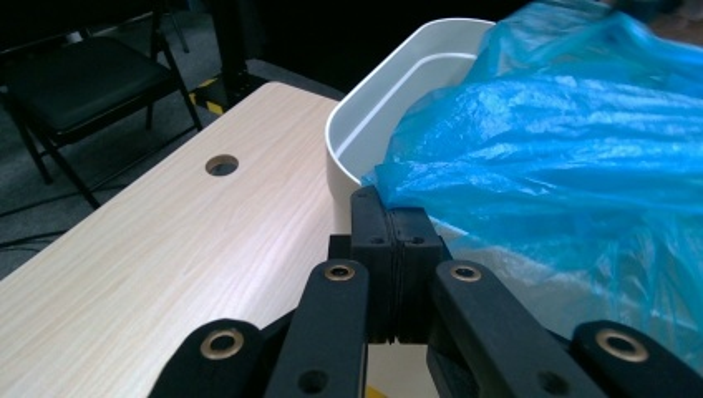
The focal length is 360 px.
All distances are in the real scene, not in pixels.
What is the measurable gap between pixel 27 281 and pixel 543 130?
0.528m

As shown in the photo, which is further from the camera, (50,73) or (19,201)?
(19,201)

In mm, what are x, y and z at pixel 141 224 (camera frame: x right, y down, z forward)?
(-272, 33, 465)

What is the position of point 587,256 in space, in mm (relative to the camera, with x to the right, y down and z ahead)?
(77, 19, 117)

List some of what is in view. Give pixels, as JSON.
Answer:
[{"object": "blue film", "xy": [538, 150]}]

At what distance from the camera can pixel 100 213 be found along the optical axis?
47.3cm

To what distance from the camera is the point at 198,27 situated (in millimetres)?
2226

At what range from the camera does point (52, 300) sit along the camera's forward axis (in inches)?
15.34

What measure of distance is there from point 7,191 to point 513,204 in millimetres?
1725

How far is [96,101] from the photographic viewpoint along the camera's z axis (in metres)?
0.973

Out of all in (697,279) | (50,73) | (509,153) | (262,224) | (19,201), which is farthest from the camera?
(19,201)

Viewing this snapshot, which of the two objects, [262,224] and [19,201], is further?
[19,201]

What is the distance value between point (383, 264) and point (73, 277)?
1.531ft

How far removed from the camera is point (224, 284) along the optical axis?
1.365 ft

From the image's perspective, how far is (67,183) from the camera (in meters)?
1.314

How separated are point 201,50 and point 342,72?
3.224 feet

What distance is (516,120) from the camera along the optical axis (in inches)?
5.95

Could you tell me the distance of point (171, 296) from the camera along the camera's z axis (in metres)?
0.402
